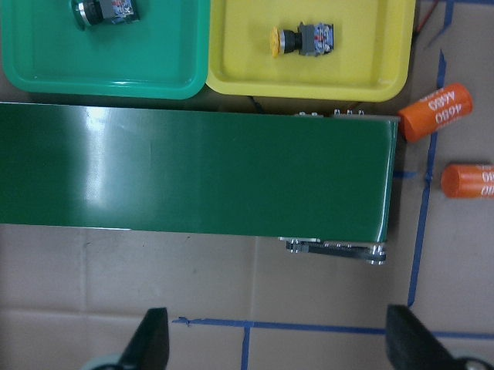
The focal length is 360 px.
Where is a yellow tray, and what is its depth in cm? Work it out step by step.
Location: (366, 67)
Edge pixels: (210, 42), (409, 51)
Size in the image = √((409 - 210)² + (51 - 42)²) = 199 px
Real size ≈ 25.1 cm
Distance = focal length × real size / size in the image = 360 × 25.1 / 199 = 45.4 cm
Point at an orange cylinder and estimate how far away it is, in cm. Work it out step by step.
Location: (450, 103)
Edge pixels: (426, 96), (442, 127)
Size in the image = √((442 - 426)² + (127 - 96)²) = 35 px
Real size ≈ 4.4 cm
Distance = focal length × real size / size in the image = 360 × 4.4 / 35 = 45.3 cm
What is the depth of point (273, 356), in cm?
54.2
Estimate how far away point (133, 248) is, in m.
0.516
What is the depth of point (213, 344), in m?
0.539
